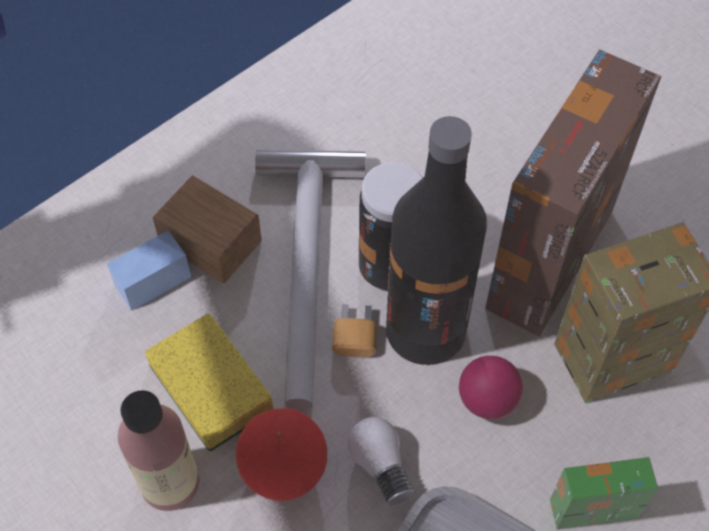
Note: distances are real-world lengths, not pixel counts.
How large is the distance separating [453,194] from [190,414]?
318 millimetres

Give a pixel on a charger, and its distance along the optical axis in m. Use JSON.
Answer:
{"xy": [354, 334], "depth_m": 1.032}

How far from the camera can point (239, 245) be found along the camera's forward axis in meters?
1.07

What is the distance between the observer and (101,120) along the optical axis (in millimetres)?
2072

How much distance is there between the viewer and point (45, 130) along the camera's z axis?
206.0 cm

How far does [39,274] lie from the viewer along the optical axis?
1.09 meters

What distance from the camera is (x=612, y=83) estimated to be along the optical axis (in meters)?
0.94

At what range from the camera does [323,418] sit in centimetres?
101.3

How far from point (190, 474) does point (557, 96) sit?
0.57 meters

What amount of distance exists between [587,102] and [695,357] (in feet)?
0.91

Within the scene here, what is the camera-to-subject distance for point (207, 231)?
1.06 m

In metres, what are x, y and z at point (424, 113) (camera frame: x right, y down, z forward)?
(0.074, -0.160, 1.191)

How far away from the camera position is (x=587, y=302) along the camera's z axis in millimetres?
940

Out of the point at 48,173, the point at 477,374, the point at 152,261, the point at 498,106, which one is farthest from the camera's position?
the point at 48,173

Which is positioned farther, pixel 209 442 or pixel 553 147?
pixel 209 442

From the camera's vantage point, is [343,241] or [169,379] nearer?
[169,379]

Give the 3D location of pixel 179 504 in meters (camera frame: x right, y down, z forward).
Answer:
(-0.149, 0.205, 0.962)

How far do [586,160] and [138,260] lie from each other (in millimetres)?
421
